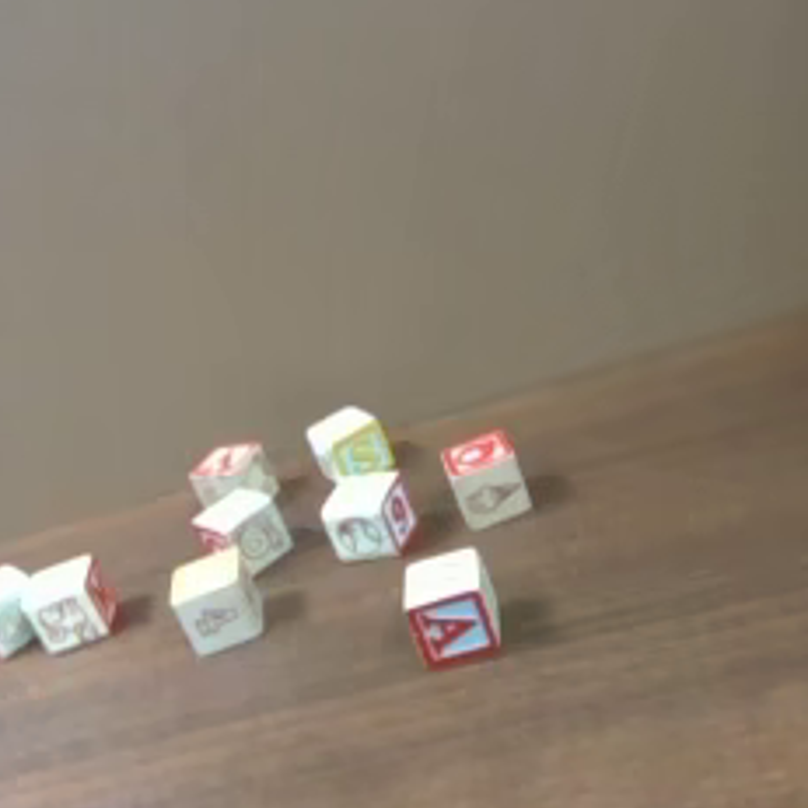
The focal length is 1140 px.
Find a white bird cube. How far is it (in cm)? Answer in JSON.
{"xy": [215, 589], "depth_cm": 47.7}
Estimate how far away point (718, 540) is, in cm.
44.9
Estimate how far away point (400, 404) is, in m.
0.641
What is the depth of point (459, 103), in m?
0.569
